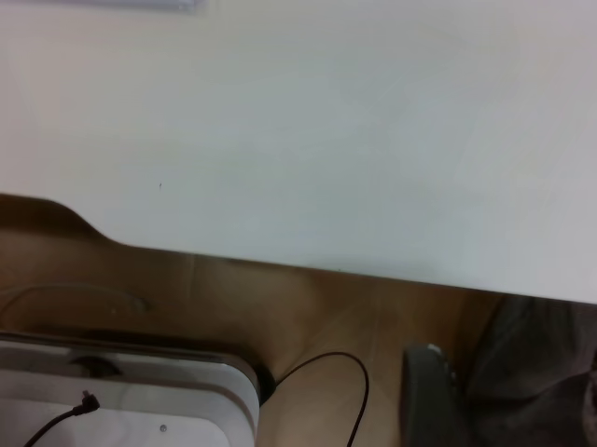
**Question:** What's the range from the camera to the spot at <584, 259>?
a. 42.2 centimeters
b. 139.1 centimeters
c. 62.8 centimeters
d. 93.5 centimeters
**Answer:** a

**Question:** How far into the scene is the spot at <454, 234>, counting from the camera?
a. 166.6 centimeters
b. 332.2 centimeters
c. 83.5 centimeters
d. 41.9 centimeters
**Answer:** d

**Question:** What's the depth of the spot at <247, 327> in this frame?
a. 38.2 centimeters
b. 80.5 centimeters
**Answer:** b

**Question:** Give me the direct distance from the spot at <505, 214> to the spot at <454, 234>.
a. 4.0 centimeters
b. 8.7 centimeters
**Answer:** a

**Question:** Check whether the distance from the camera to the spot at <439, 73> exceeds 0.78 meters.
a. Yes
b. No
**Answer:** b

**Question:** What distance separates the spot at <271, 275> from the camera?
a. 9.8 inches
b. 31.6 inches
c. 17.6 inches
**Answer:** b

